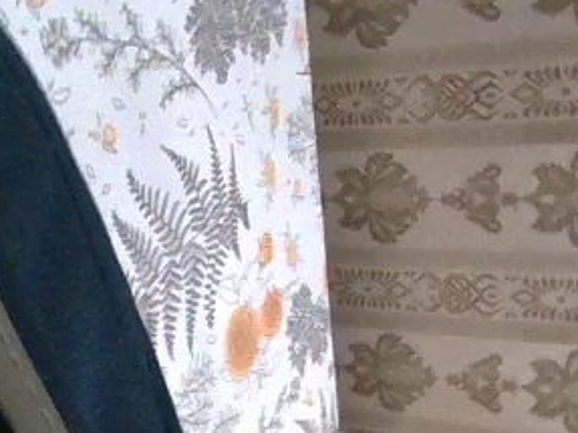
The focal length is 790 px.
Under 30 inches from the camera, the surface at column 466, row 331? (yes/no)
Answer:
Yes
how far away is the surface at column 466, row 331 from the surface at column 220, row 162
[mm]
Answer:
About 276 millimetres, straight-line.
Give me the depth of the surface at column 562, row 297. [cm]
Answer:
Looks like 55.8 centimetres.
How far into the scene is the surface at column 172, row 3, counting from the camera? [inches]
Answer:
That's 14.0 inches.
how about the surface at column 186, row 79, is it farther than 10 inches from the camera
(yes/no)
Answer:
Yes
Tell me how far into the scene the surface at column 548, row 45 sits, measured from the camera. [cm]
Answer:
It's 51.8 centimetres away.
